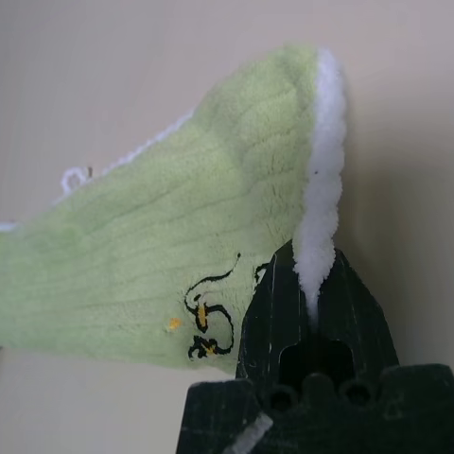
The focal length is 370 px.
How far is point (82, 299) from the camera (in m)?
0.207
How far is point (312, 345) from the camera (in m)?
0.087
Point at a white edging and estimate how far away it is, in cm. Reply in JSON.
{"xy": [323, 214], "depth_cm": 11.1}
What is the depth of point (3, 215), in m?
0.342
